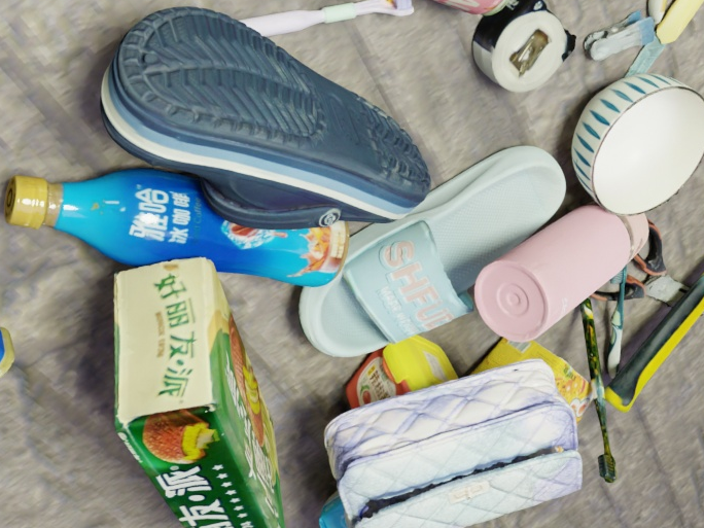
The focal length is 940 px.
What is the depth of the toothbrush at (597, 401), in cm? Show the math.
Edge pixels: (587, 298), (609, 482)
Real span parallel to the image plane ≈ 16.8 cm
Span in the image = √((609 − 587)² + (482 − 298)²) = 185 px
Depth = focal length × real span ÷ span in the image = 940 × 16.8 ÷ 185 = 85.4 cm
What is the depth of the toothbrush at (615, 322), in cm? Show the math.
Edge pixels: (620, 271), (612, 378)
Real span parallel to the image plane ≈ 10.6 cm
Span in the image = √((620 − 612)² + (378 − 271)²) = 107 px
Depth = focal length × real span ÷ span in the image = 940 × 10.6 ÷ 107 = 93.1 cm
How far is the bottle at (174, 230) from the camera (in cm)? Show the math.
Edge pixels: (3, 202), (348, 243)
Real span parallel to the image plane ≈ 22.8 cm
Span in the image = √((348 − 3)² + (243 − 202)²) = 347 px
Depth = focal length × real span ÷ span in the image = 940 × 22.8 ÷ 347 = 61.8 cm
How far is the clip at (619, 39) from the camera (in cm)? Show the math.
Edge pixels: (586, 55), (655, 21)
Real span parallel to the image plane ≈ 6.0 cm
Span in the image = √((655 − 586)² + (55 − 21)²) = 77 px
Depth = focal length × real span ÷ span in the image = 940 × 6.0 ÷ 77 = 73.2 cm
